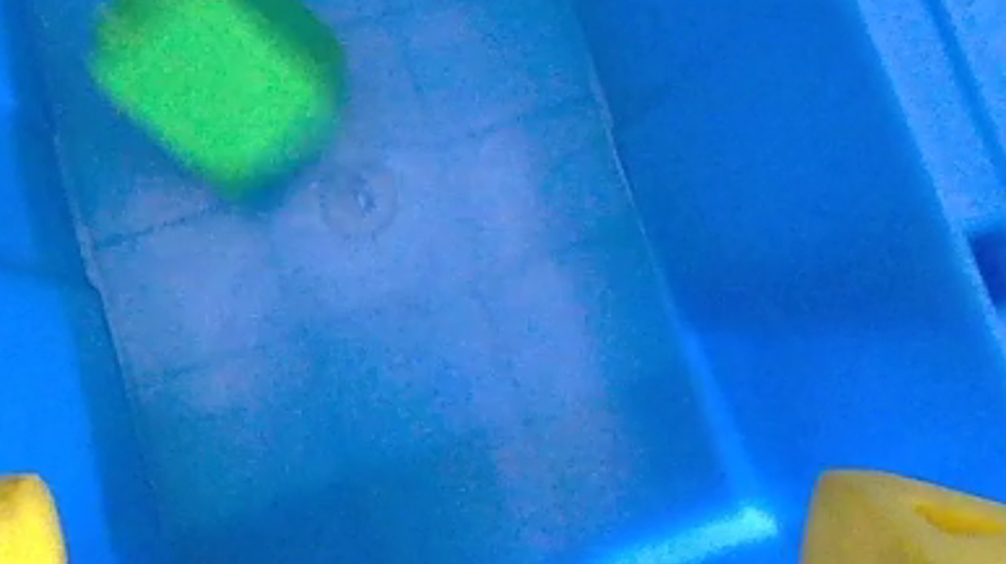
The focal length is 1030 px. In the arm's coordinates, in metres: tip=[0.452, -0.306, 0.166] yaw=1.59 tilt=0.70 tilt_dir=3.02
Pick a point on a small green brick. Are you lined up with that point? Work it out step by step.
Small green brick: pixel (214, 55)
Spot straight below the gripper: (357, 451)
Offset right in the image ≈ -0.031 m
Offset up in the image ≈ 0.078 m
Image right, in the arm's axes = (cos(yaw), sin(yaw)) = (cos(1.59), sin(1.59)) = (-0.019, 1.000)
Image up, in the arm's axes = (-sin(yaw), cos(yaw)) = (-1.000, -0.019)
Move = offset right × image right + offset up × image up = -0.031 × (-0.019, 1.000) + 0.078 × (-1.000, -0.019) = (-0.077, -0.032) m
New position = tip + move = (0.452, -0.306) + (-0.077, -0.032) = (0.375, -0.338) m
Distance to move = √((-0.077)² + (-0.032)²) = 0.083 m
Lined up (within 0.02 m)? 0.083 ≥ 0.02, so no
